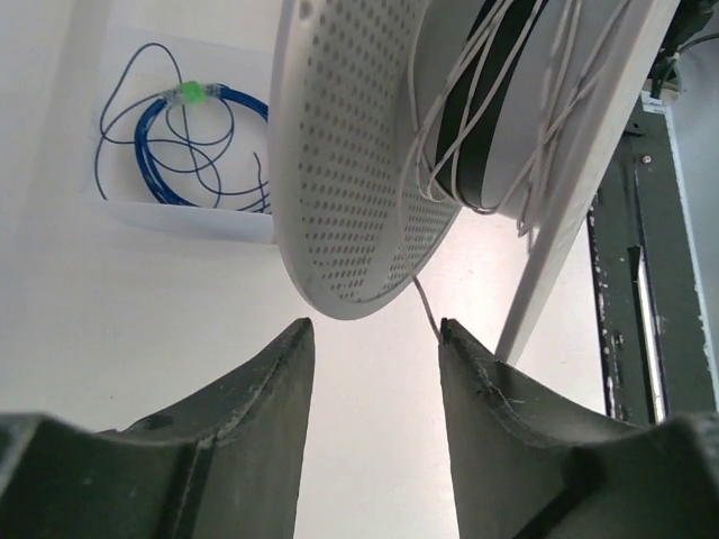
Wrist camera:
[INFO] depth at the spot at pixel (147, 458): 4.5 centimeters
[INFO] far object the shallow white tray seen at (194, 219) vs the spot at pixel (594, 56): the shallow white tray seen at (194, 219)
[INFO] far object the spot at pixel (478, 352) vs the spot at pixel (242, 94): the spot at pixel (242, 94)
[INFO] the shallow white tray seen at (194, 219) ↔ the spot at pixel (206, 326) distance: 8.4 centimeters
